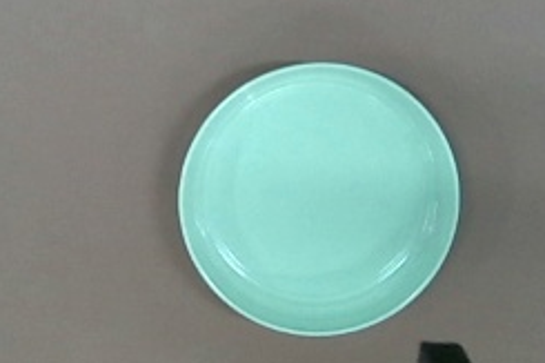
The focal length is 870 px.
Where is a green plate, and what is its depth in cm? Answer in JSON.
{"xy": [321, 188], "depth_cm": 63.6}
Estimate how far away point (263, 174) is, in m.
0.635
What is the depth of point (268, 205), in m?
0.638
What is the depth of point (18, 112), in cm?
63.2
